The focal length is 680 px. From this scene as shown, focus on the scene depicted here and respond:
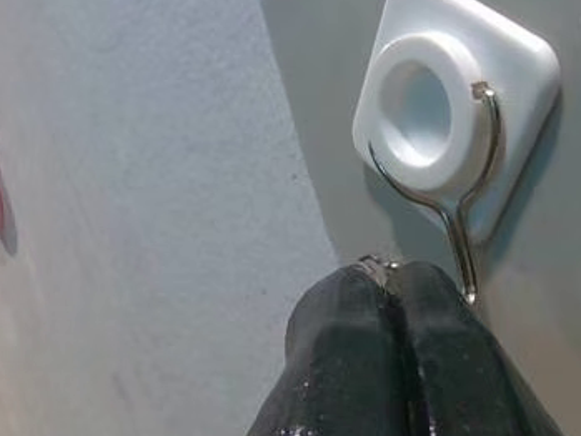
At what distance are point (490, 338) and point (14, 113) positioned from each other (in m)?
0.381

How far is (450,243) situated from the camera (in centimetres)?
12.1

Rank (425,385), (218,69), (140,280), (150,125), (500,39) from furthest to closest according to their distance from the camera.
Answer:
1. (140,280)
2. (150,125)
3. (218,69)
4. (500,39)
5. (425,385)

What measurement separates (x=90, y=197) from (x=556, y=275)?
0.816 feet

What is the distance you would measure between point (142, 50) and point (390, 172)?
0.444ft

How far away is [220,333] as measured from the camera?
0.239 metres

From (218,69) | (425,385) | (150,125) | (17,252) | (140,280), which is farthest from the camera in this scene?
(17,252)

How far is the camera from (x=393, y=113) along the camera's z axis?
0.402 feet

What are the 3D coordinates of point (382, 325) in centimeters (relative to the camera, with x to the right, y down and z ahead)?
(1.0, 1.2, 7.2)

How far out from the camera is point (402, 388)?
6.6cm

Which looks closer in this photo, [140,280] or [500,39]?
[500,39]

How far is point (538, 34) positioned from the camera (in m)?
0.102

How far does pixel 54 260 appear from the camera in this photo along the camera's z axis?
1.347 feet

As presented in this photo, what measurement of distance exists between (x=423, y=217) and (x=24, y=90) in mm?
296

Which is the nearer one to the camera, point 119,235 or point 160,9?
point 160,9

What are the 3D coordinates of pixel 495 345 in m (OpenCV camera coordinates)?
(0.023, 0.014, 0.073)

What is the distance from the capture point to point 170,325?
278 millimetres

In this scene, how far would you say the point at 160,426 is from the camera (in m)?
0.326

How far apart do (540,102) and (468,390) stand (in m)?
0.054

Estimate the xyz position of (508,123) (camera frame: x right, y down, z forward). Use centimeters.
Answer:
(3.4, -1.5, 10.4)

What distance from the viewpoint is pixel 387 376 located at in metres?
0.065

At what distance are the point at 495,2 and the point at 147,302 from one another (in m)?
0.222

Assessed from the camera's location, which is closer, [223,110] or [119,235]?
[223,110]
